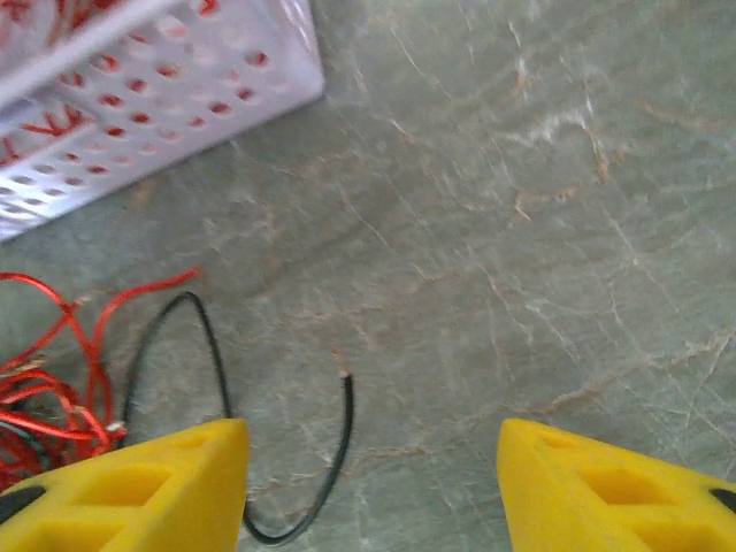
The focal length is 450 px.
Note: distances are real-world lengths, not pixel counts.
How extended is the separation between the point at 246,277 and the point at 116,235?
0.090 meters

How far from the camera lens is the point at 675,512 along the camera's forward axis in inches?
2.30

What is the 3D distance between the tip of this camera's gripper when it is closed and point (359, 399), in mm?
79

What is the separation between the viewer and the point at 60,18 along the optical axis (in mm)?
290

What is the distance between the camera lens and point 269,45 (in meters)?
0.167

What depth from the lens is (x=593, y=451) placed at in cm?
7.5

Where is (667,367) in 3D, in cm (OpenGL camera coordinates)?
(9.1, -3.0, -13.8)

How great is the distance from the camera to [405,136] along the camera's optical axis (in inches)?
7.42

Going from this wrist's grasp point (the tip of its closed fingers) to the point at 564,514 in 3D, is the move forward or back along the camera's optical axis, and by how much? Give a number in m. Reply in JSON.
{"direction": "back", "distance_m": 0.029}

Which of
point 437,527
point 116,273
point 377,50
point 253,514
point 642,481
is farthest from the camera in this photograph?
point 116,273

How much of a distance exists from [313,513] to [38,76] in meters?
0.180

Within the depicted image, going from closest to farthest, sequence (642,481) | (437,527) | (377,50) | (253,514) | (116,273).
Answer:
(642,481) → (437,527) → (253,514) → (377,50) → (116,273)

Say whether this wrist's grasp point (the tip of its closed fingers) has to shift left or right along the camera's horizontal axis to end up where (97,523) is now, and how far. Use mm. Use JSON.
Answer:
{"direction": "left", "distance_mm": 36}

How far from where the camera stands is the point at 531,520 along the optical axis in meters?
0.076

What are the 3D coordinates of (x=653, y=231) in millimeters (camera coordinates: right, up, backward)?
(93, 13, -148)

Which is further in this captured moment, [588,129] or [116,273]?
[116,273]

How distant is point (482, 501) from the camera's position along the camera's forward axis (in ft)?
0.486

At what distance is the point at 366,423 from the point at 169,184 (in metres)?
0.158

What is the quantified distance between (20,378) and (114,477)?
0.216 meters

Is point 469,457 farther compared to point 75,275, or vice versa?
point 75,275

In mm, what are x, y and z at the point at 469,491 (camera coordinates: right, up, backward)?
(33, -74, -150)

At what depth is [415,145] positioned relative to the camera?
0.186m

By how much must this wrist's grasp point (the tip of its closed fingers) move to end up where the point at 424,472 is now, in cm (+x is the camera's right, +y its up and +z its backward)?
(1.8, -3.5, -6.3)

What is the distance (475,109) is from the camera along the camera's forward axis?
18.0 centimetres

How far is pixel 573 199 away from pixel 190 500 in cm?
14.8

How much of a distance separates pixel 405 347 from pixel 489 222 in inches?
2.22

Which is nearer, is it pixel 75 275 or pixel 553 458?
pixel 553 458
